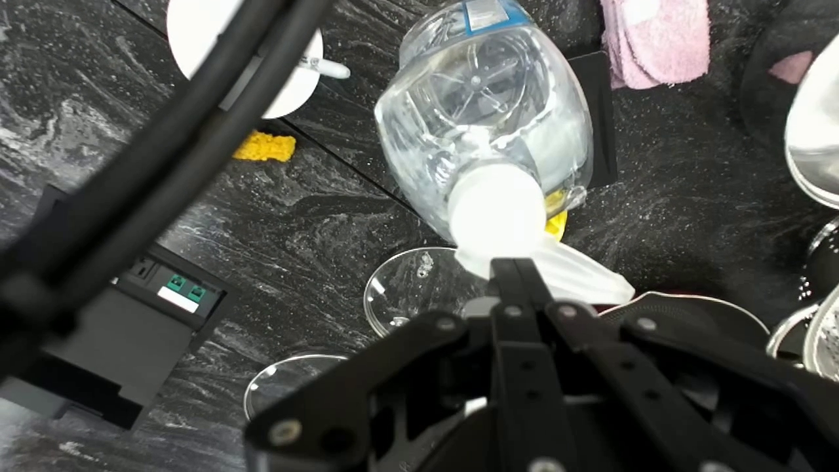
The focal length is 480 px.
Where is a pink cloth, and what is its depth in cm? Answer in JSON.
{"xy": [658, 46], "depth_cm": 38.4}
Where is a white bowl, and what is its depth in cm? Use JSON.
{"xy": [196, 39], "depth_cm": 39.2}
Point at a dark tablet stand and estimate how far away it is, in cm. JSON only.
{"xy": [125, 334], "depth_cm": 60.2}
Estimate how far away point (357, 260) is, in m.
0.553
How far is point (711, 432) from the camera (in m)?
0.076
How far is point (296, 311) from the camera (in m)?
0.602
